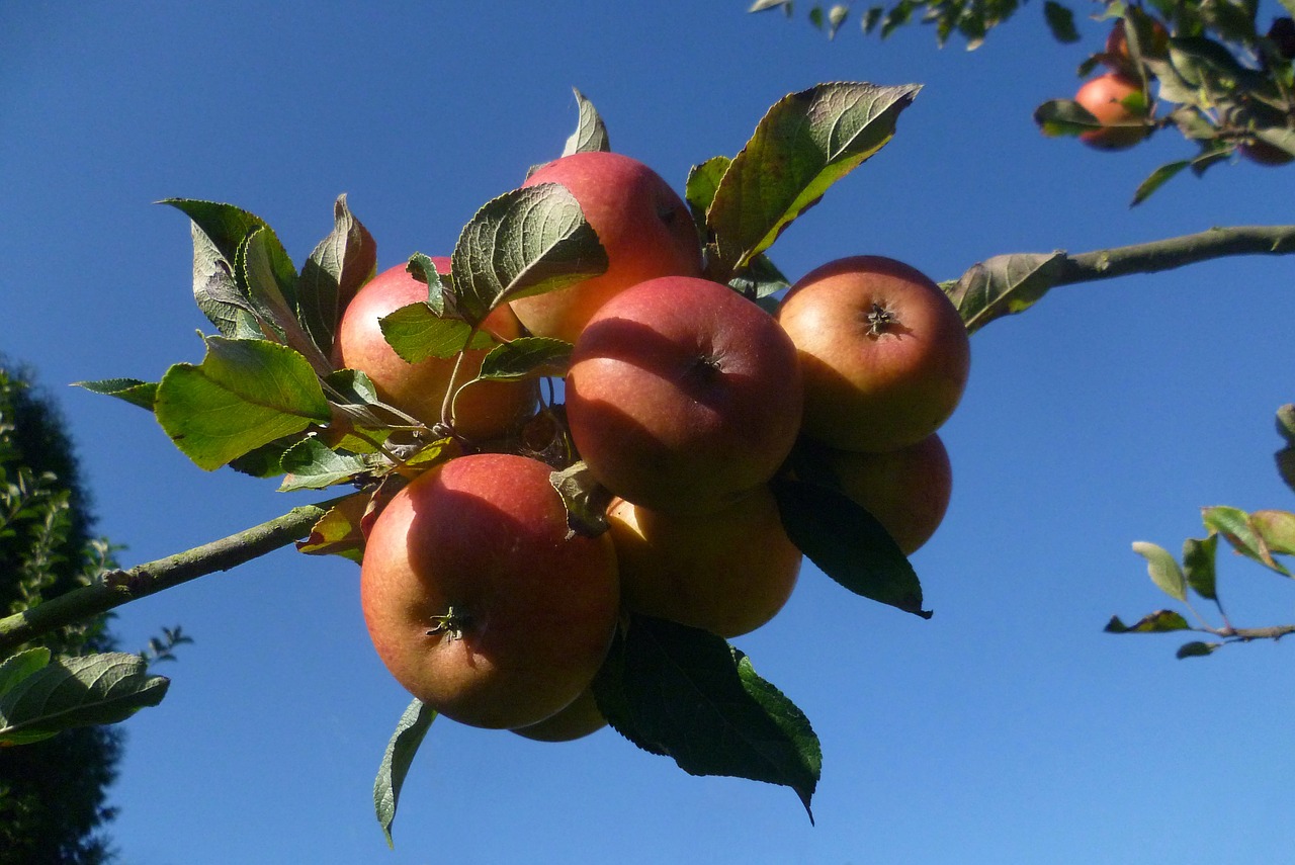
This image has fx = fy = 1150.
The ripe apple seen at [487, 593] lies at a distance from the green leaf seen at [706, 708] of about 7.2 centimeters.
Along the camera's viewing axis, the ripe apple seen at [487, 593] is 30.4 centimeters out.
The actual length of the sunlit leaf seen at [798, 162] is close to 8.1 centimeters.
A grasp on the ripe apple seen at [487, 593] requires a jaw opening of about 7.3 centimeters.
